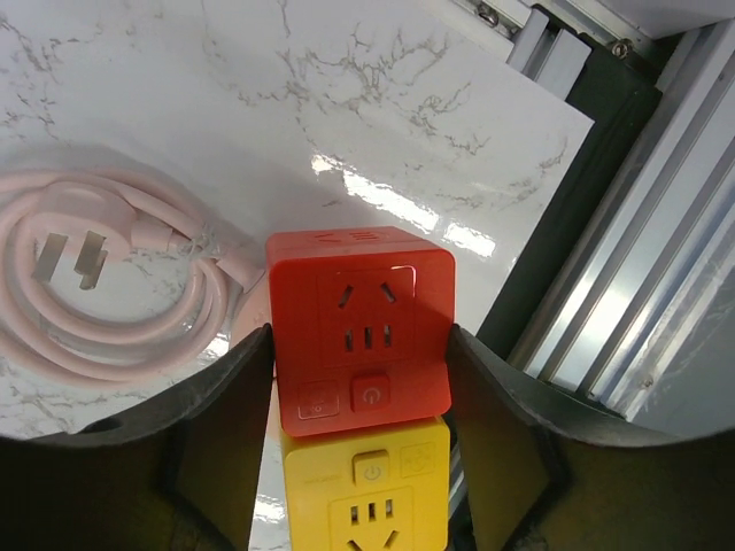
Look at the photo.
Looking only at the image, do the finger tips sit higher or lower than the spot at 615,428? higher
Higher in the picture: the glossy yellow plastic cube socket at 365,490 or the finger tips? the finger tips
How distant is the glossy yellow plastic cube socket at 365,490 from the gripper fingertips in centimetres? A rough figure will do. 5 centimeters
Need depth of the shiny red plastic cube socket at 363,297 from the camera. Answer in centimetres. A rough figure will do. 14 centimeters
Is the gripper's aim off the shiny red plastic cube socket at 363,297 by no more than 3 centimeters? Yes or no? yes
